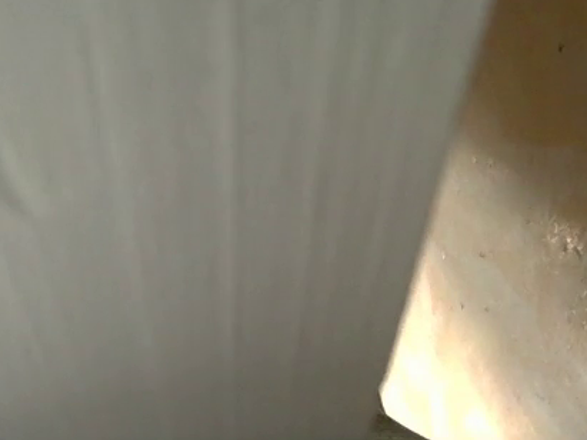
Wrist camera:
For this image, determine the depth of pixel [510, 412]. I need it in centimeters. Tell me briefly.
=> Maybe 18.8 cm.
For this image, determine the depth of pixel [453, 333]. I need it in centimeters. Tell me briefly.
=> Maybe 22.0 cm.
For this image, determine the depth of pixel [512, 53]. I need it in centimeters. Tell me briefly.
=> Maybe 14.5 cm.
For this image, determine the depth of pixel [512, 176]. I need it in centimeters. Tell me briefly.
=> Maybe 15.6 cm.
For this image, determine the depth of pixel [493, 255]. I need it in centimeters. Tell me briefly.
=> Maybe 17.5 cm.
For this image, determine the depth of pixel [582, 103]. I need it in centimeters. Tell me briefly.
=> Maybe 12.5 cm.
